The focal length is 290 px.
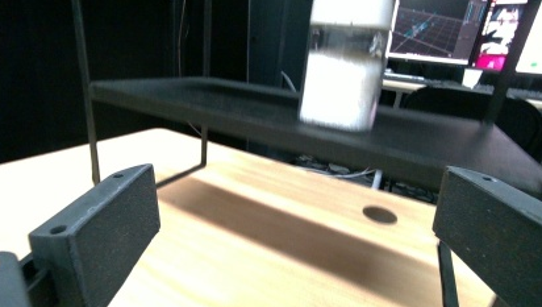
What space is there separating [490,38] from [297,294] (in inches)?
64.13

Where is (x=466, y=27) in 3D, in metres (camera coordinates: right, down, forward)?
(0.933, -0.604, 1.360)

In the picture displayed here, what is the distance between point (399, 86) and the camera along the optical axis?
1.159m

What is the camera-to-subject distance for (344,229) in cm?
28.6

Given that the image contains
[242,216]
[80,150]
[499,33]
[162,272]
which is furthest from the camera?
[499,33]

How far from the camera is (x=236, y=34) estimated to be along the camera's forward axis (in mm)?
1380

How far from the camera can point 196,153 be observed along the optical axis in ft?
1.472

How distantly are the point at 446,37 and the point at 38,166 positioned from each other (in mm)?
1667

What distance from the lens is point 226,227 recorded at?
27.0 cm

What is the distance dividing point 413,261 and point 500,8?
1.571 meters

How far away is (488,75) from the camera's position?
1.349 m

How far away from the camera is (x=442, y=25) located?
4.583 feet

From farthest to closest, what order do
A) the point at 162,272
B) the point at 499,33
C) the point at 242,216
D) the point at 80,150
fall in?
the point at 499,33, the point at 80,150, the point at 242,216, the point at 162,272

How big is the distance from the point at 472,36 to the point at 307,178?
144.9cm

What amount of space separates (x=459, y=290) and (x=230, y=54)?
1.377 meters

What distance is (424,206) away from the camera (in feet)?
1.169

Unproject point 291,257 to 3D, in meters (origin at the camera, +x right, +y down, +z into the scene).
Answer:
(0.017, 0.087, 0.239)

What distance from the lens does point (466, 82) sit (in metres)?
1.342

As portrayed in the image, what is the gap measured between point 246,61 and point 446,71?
3.355ft

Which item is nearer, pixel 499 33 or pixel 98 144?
pixel 98 144

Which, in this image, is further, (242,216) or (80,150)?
(80,150)

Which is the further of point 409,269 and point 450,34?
point 450,34

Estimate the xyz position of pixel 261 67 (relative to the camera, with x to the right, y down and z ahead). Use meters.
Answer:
(-0.051, -0.443, 1.480)
